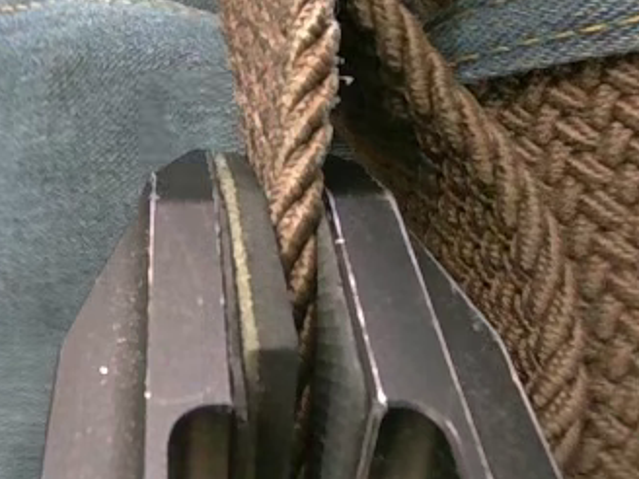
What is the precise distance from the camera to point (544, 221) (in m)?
0.09

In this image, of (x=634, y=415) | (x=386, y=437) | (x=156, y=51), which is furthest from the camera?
(x=156, y=51)

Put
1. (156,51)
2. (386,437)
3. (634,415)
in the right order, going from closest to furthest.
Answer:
(386,437) < (634,415) < (156,51)

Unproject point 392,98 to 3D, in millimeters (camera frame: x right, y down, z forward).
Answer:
(8, -16, 86)

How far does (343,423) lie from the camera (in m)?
0.07

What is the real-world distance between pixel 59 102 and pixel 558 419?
93 mm

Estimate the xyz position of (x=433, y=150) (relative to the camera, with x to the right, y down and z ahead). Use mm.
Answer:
(12, -10, 87)

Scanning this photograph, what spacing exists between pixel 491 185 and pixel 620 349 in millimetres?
23

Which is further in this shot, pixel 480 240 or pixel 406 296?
pixel 480 240

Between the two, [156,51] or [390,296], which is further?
[156,51]

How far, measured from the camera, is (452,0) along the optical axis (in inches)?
4.00

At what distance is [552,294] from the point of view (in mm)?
86

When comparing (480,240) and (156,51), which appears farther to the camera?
(156,51)

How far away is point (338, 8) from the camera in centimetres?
8.4

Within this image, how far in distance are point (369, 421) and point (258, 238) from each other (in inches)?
0.76

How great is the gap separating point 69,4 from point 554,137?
0.288ft

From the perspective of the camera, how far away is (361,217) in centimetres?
7.3

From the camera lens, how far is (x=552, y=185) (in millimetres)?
95

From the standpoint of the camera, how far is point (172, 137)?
0.412 feet

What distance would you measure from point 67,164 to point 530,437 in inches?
3.68

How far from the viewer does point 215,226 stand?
7.1 centimetres

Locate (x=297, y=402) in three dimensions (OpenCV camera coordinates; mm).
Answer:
(-2, 15, 73)
